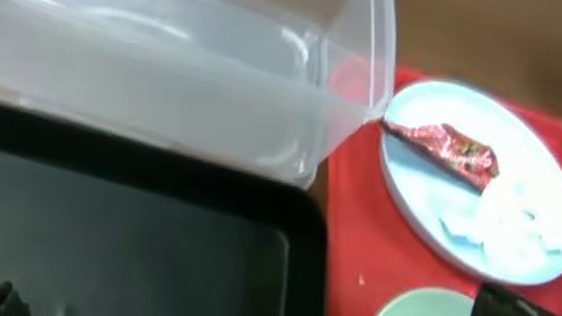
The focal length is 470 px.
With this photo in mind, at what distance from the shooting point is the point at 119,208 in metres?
0.282

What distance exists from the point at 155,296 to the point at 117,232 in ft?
0.146

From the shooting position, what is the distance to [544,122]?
0.474m

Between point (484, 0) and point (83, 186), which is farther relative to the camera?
point (484, 0)

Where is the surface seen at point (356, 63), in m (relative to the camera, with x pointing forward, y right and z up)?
(0.326, 0.052, 0.066)

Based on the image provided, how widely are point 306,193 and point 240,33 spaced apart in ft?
0.570

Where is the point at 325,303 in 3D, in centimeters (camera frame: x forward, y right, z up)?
(26.4, 2.4, -8.1)

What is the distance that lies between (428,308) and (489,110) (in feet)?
0.753

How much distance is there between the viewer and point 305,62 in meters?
0.404

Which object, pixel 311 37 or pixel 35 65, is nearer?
pixel 35 65

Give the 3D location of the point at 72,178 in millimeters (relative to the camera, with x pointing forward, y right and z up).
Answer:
(280, -130, -12)

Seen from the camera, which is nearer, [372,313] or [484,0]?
[372,313]

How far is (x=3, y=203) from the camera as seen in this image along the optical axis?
257 millimetres

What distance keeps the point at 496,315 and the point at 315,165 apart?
23.8 cm

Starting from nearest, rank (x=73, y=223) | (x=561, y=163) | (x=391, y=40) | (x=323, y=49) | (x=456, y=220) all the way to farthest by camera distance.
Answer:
1. (x=73, y=223)
2. (x=391, y=40)
3. (x=456, y=220)
4. (x=323, y=49)
5. (x=561, y=163)

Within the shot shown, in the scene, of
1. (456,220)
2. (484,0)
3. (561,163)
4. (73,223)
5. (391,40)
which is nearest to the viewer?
(73,223)

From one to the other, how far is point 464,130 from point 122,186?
1.002 feet

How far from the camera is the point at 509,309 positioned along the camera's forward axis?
0.085 metres

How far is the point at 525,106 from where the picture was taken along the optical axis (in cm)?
49.7

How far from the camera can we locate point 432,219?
364 mm

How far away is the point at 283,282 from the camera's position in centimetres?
29.8

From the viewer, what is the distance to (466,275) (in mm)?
353

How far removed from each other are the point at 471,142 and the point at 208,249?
0.815ft
